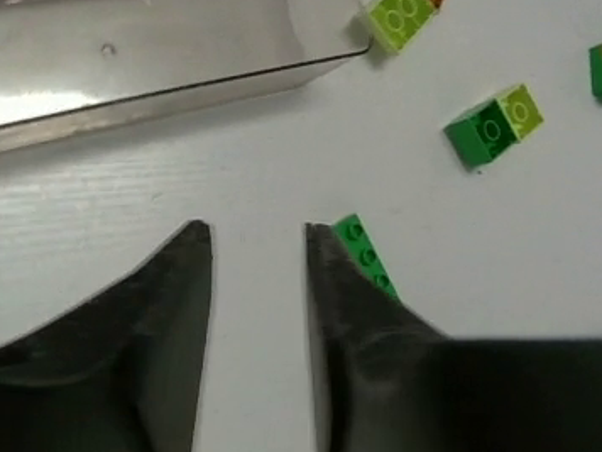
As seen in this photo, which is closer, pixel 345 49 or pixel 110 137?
pixel 110 137

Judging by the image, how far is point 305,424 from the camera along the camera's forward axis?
0.35 meters

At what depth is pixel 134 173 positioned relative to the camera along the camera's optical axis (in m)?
0.32

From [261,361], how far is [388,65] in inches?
7.74

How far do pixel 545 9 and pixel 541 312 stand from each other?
228 millimetres

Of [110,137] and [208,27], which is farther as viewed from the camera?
[208,27]

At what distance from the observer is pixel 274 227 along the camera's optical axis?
35.8cm

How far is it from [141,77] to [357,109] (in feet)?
0.44

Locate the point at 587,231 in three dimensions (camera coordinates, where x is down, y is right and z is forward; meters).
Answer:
(0.003, 0.207, 0.487)

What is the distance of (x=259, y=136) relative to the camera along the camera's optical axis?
36.0 centimetres

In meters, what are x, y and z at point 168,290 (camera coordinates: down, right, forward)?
(0.011, -0.022, 0.111)

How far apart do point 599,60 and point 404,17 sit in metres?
0.20

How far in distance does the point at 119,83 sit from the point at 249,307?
0.13m

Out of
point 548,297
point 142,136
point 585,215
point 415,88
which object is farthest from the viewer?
point 585,215

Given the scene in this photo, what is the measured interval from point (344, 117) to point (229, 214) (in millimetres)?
96

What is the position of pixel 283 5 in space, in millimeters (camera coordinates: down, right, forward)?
(-128, -10, 376)

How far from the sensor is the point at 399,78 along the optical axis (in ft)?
1.36

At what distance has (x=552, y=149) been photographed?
0.48 metres

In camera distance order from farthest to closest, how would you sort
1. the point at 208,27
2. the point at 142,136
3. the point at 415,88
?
the point at 415,88, the point at 208,27, the point at 142,136

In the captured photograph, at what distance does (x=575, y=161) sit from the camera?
0.49 meters

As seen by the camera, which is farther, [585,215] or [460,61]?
[585,215]

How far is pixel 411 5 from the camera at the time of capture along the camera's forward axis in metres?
0.40

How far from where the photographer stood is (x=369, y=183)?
0.39 m
